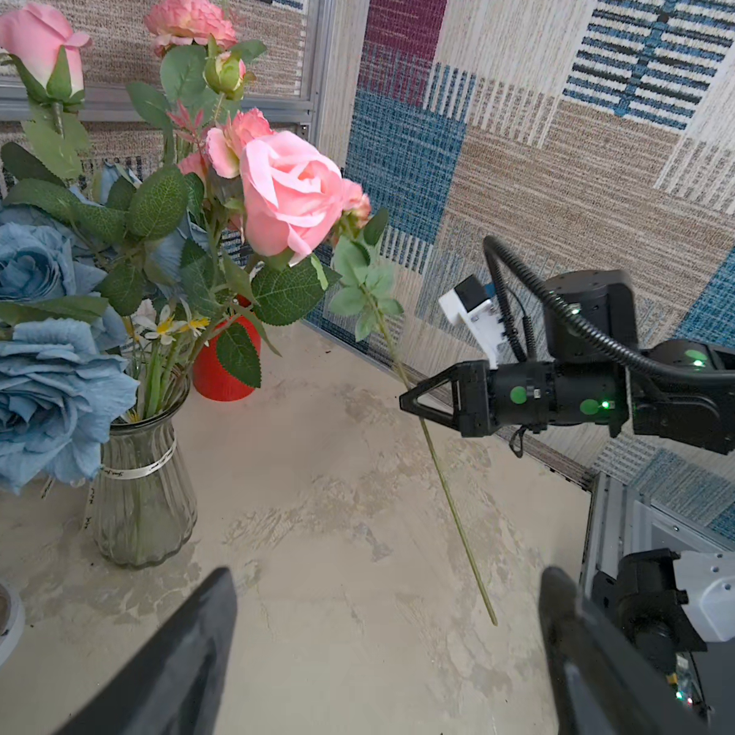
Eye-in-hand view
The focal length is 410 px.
**Determine whether the vase @ (141,496) is within 88 cm of the end-effector fingertips. Reply YES or NO.**
YES

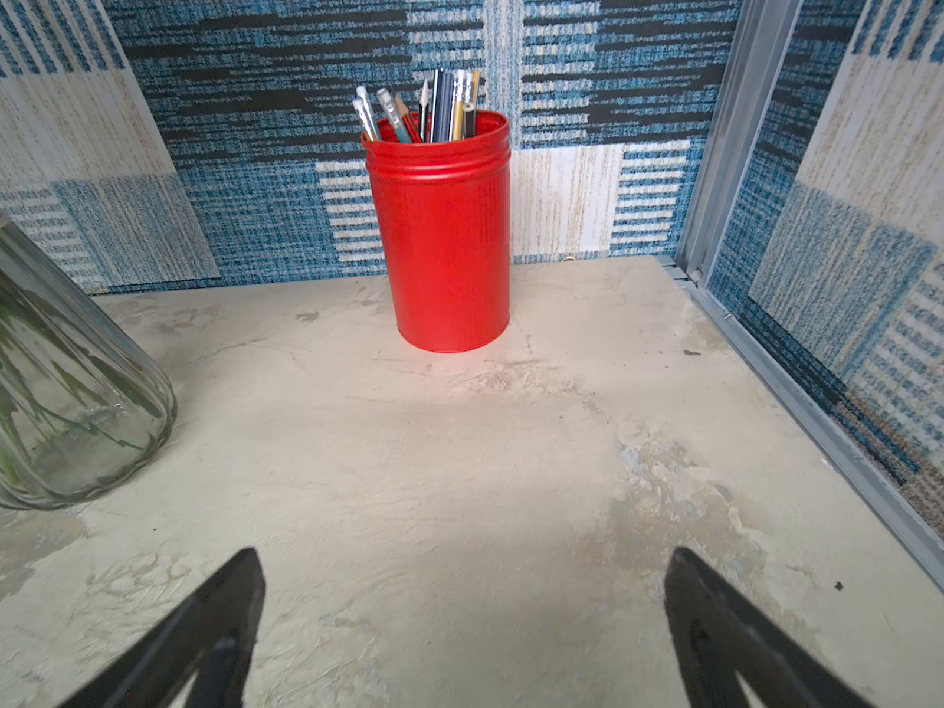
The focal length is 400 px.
**Determine whether the vase @ (46,404) is within 20 cm of the end-effector fingertips. Reply YES or NO.**
NO

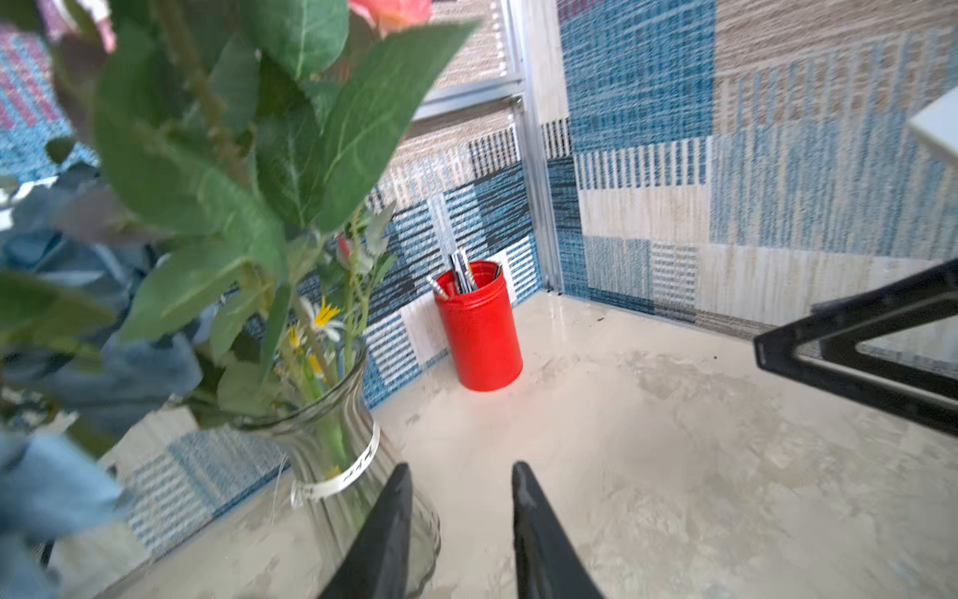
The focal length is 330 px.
**Determine whether the vase @ (344,458) is within 40 cm of the end-effector fingertips. Reply YES or NO.**
YES

